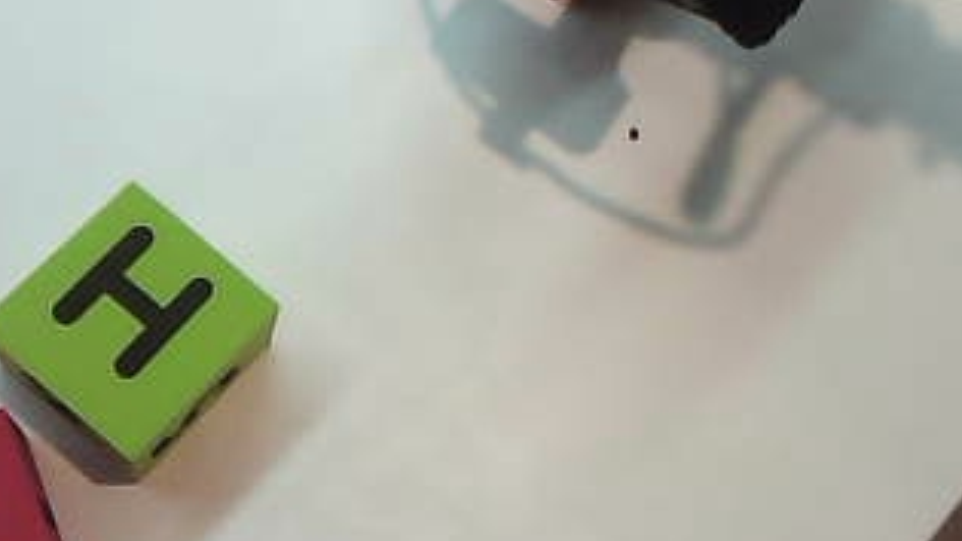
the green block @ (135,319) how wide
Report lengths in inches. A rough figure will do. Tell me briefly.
The width of the green block @ (135,319) is 2 inches.

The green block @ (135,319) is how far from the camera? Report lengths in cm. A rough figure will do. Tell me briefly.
Seen from the camera, the green block @ (135,319) lies at a depth of 35 centimetres.

